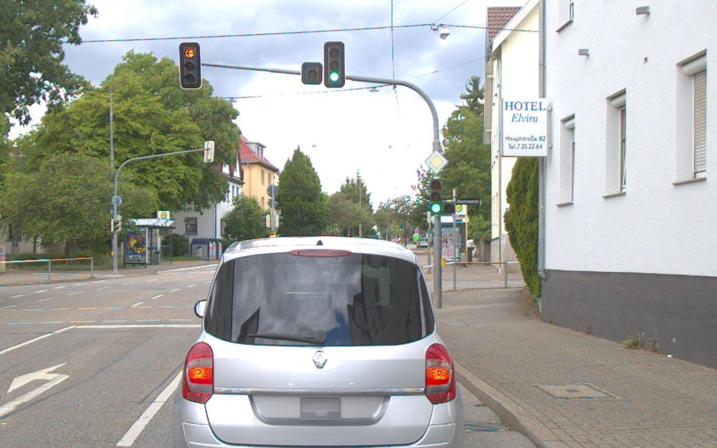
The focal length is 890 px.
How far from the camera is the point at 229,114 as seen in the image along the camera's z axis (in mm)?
69678

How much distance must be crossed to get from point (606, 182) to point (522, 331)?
280 cm

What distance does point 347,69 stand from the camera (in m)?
21.4

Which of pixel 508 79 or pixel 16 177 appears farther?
pixel 16 177

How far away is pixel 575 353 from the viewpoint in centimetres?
1179

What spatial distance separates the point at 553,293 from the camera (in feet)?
53.6

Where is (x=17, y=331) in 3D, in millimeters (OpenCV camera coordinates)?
(-6349, 1910, 16379)

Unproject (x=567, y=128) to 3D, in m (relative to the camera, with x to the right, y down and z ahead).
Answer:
(3.68, -1.60, 15.91)

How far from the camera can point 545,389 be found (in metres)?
9.16

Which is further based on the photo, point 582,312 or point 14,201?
point 14,201

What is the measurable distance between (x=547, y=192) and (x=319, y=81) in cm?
704

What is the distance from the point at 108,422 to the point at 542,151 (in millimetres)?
10564

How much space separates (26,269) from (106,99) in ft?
55.7

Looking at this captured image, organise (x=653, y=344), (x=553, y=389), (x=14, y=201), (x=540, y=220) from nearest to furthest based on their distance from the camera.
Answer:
1. (x=553, y=389)
2. (x=653, y=344)
3. (x=540, y=220)
4. (x=14, y=201)

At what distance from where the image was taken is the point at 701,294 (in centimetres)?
1065

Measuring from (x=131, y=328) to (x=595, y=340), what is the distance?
8.46m

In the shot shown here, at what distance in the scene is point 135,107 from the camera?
62774 millimetres

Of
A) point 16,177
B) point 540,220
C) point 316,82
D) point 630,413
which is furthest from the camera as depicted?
point 16,177

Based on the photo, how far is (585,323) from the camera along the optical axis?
14606 millimetres

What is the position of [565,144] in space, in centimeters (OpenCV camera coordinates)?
(365, -134, 1590)

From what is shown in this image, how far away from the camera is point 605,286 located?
13.8 metres

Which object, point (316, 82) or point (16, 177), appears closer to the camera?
point (316, 82)

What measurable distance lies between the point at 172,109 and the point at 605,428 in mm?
62245
